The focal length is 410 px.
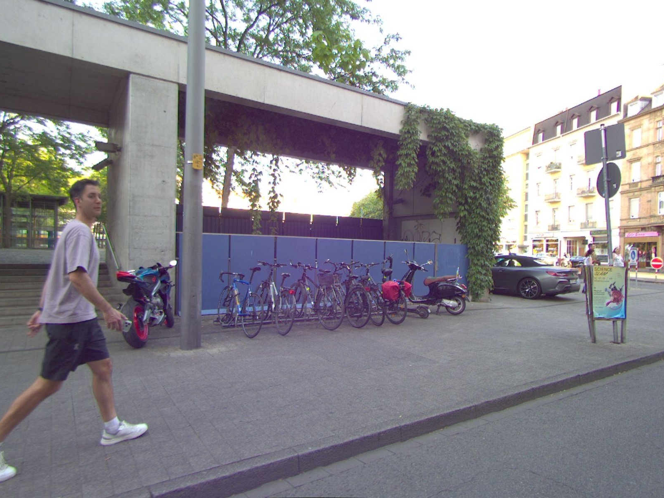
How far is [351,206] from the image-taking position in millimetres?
47269

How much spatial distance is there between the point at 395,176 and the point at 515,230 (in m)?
61.6

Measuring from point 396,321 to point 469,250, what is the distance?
5292 mm

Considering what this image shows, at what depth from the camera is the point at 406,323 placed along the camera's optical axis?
7.70m

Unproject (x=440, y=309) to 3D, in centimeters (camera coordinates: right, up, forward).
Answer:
(249, -134, 951)

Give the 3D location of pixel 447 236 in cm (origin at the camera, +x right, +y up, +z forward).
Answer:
(367, 38, 1316)

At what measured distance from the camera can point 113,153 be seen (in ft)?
27.0

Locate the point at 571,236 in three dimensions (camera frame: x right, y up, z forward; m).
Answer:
(31.92, 1.56, 55.55)

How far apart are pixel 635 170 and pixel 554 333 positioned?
48.5m

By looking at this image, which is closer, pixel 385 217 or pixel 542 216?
pixel 385 217

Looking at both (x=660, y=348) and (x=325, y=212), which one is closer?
(x=660, y=348)

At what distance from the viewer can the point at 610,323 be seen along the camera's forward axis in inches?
346

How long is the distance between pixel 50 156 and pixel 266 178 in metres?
23.4

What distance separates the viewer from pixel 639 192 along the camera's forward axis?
147 feet

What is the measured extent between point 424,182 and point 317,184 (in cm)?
864

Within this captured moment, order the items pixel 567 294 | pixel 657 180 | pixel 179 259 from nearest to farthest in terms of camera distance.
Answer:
pixel 179 259 < pixel 567 294 < pixel 657 180

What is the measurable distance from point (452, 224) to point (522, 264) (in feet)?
9.68

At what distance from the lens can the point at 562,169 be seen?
5590 centimetres

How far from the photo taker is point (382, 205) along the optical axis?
15.2m

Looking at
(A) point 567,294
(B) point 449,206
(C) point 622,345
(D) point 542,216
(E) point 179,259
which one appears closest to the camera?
(E) point 179,259

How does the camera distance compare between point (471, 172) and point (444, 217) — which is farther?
point (444, 217)

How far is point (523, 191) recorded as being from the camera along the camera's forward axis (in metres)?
65.6

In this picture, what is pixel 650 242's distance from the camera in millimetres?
44280
